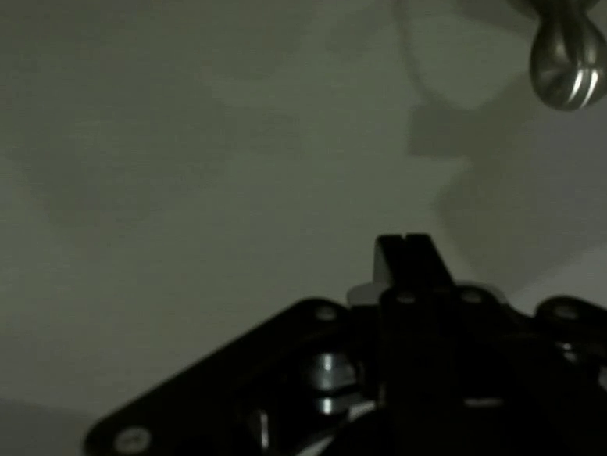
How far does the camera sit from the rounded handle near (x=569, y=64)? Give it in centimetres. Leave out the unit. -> 23.2
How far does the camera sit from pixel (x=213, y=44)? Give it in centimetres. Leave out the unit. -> 40.0
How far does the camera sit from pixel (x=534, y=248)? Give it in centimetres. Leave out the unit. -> 35.3
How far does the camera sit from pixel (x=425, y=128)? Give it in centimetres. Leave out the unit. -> 37.3
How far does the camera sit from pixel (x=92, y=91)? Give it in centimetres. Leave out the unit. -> 42.3
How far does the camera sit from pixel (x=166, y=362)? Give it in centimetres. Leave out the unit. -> 40.8
